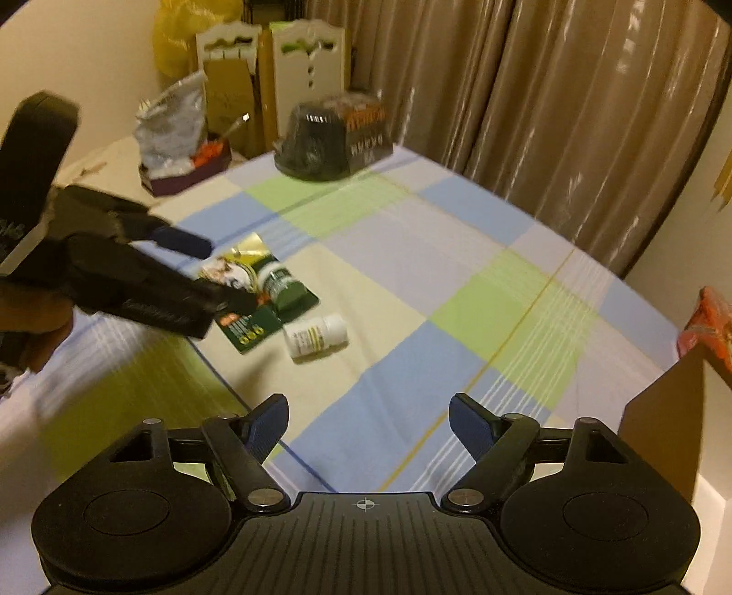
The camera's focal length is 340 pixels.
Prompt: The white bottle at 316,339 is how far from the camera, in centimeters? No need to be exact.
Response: 25

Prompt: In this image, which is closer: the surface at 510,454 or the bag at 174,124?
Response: surface at 510,454

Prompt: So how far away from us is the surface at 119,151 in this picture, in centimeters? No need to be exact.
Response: 102

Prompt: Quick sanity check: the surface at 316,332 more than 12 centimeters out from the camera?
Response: Yes.

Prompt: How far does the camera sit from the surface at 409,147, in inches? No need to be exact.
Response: 55

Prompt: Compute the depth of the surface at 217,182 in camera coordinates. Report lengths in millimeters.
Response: 406

